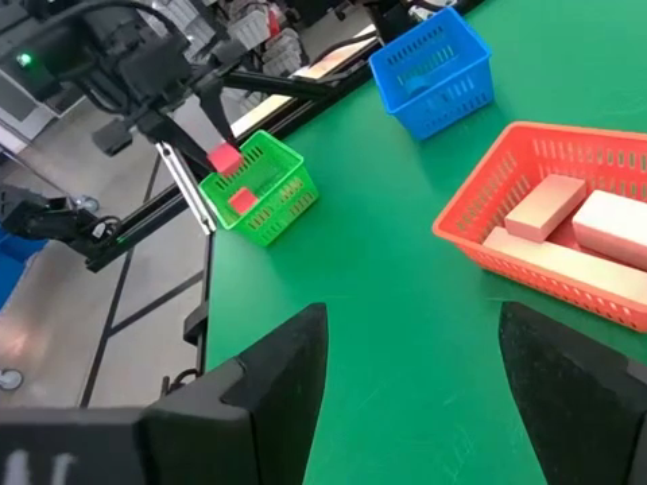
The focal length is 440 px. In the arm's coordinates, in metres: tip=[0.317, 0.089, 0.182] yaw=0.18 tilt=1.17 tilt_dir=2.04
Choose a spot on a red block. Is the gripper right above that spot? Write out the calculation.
Red block: pixel (225, 156)
Where the gripper would land: (586, 480)
Error right in the image ~ -0.255 m
Error up in the image ~ 0.333 m
Image right, in the arm's axes = (cos(yaw), sin(yaw)) = (cos(0.18), sin(0.18)) = (0.984, 0.179)
Image up, in the arm's axes = (-sin(yaw), cos(yaw)) = (-0.179, 0.984)
Move = error right * image right + error up * image up = -0.255 * (0.984, 0.179) + 0.333 * (-0.179, 0.984) = (-0.311, 0.282) m
Target = tip + move = (0.317, 0.089) + (-0.311, 0.282) = (0.006, 0.371) m
Distance to move = sqrt((-0.311)**2 + 0.282**2) = 0.420 m
Lined up (within 0.02 m)? 0.420 >= 0.02, so no
